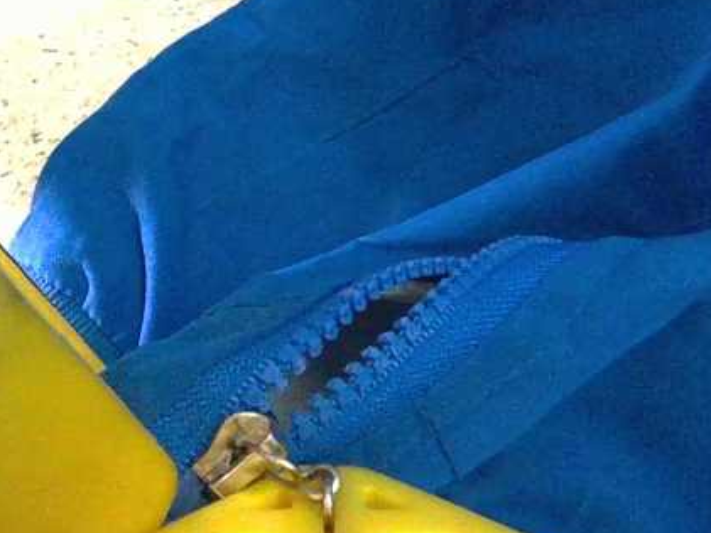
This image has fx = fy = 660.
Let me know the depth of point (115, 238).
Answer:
18.7 centimetres
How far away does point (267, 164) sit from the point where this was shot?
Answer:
20.5 centimetres
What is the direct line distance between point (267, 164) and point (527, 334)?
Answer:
10.8 centimetres
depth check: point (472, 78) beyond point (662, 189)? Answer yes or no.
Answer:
Yes
